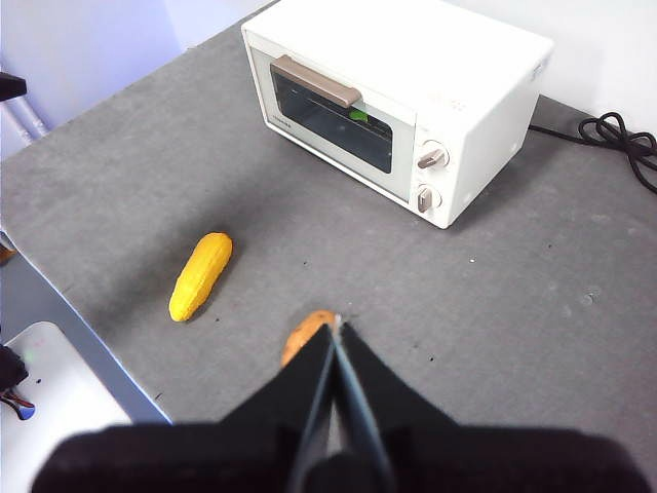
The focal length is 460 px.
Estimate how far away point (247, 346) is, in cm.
58.3
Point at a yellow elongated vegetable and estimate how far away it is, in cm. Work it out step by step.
Position in the image: (202, 275)
Edges: (174, 321), (224, 233)
Span in the image = √((224 − 174)² + (321 − 233)²) = 101 px
Physical span ≈ 13.2 cm
Distance from the camera = focal length × physical span / span in the image = 460 × 13.2 / 101 = 60.1 cm
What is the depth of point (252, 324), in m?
0.60
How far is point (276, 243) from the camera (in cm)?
66.8
